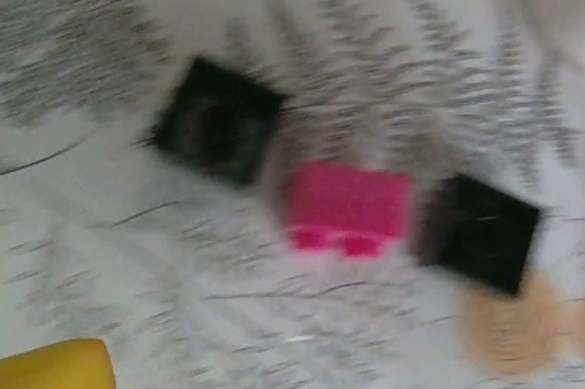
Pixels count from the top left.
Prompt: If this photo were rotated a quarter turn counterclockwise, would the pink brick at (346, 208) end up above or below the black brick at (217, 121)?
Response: Above

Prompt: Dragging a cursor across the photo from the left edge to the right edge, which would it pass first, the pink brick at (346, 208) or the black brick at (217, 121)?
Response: The black brick

